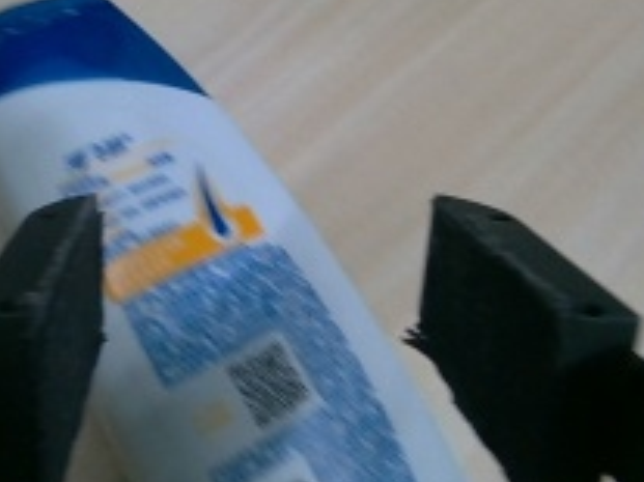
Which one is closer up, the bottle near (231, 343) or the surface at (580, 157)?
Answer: Pretty sure it's the bottle near (231, 343).
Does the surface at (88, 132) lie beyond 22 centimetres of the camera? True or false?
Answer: False.
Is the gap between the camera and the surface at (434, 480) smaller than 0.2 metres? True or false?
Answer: True.
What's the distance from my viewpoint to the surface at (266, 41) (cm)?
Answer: I'd estimate 19.5 centimetres.
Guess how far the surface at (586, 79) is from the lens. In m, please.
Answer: That's 0.225 metres.
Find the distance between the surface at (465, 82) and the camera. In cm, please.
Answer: Roughly 21.1 centimetres.
